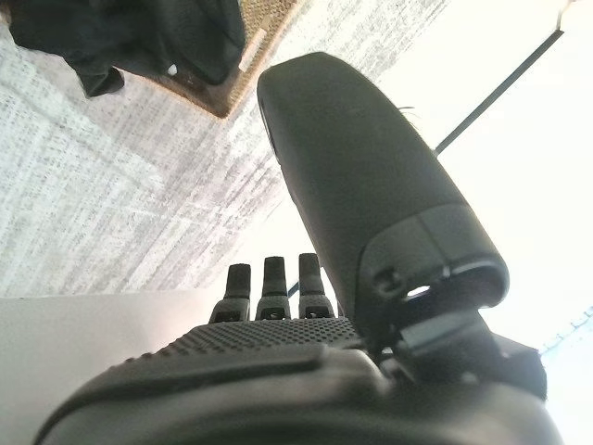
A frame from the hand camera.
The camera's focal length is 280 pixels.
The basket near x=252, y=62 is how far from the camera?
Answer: Around 61.5 centimetres.
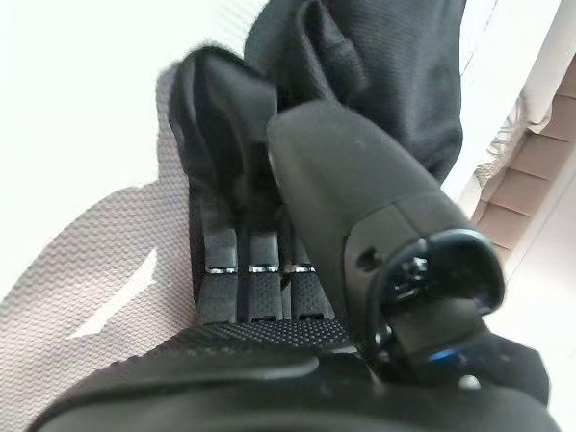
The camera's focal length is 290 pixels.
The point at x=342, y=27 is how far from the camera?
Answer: Around 13.7 centimetres.
